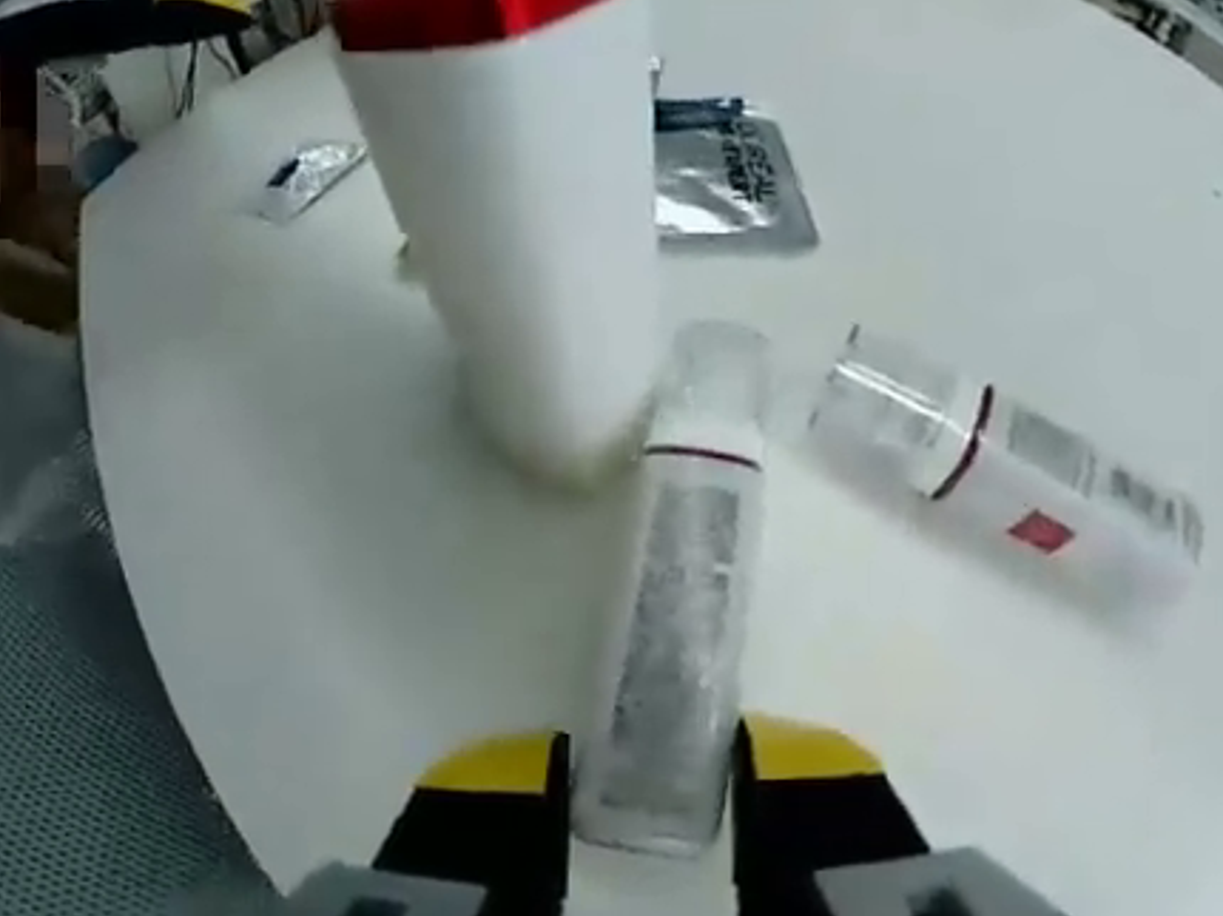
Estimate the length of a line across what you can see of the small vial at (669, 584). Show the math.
Actual size ≈ 2.4 cm
Edges: (627, 576), (747, 600)
Size in pixels = √((747 - 627)² + (600 - 576)²) = 122 px
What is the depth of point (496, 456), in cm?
16.7
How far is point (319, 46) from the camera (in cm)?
37.1
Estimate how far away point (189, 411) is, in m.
0.182
